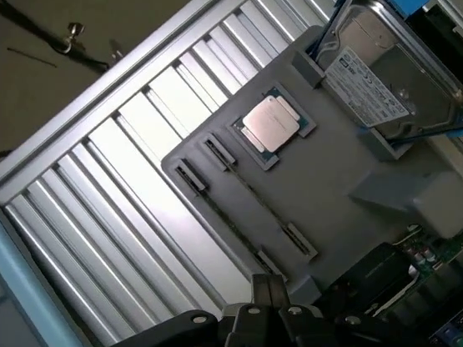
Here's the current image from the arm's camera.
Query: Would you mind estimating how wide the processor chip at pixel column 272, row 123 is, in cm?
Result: 4.9 centimetres
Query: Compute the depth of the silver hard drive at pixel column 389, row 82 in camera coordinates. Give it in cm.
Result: 20.8 centimetres
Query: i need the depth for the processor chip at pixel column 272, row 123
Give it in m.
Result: 0.301 metres
